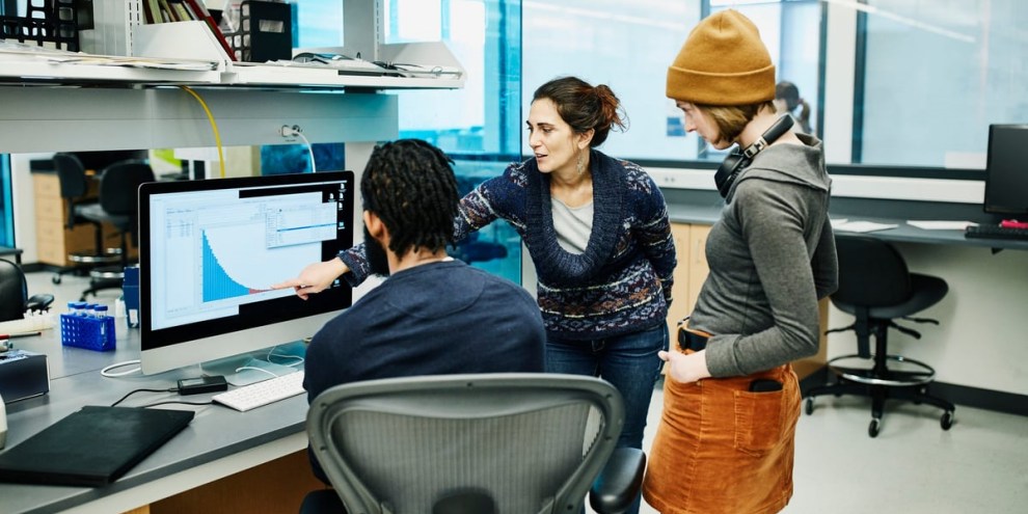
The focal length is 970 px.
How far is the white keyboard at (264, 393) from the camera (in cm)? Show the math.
Opposite edges: (212, 401), (303, 373)
Actual size ≈ 18.7 cm
Size in pixels = sqrt((303 - 212)^2 + (401 - 373)^2) = 95 px
Depth = focal length * actual size / size in pixels = 970 * 18.7 / 95 = 190.9 cm
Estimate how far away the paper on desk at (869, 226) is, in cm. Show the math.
Opposite edges: (833, 226), (898, 226)
Actual size ≈ 27.3 cm
Size in pixels = 898 - 833 = 65 px
Depth = focal length * actual size / size in pixels = 970 * 27.3 / 65 = 407.4 cm
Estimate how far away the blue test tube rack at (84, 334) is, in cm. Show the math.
Opposite edges: (60, 332), (115, 332)
Actual size ≈ 12.8 cm
Size in pixels = 115 - 60 = 55 px
Depth = focal length * actual size / size in pixels = 970 * 12.8 / 55 = 225.7 cm
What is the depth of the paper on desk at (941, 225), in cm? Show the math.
Opposite edges: (906, 223), (975, 224)
Actual size ≈ 29.1 cm
Size in pixels = sqrt((975 - 906)^2 + (224 - 223)^2) = 69 px
Depth = focal length * actual size / size in pixels = 970 * 29.1 / 69 = 409.1 cm
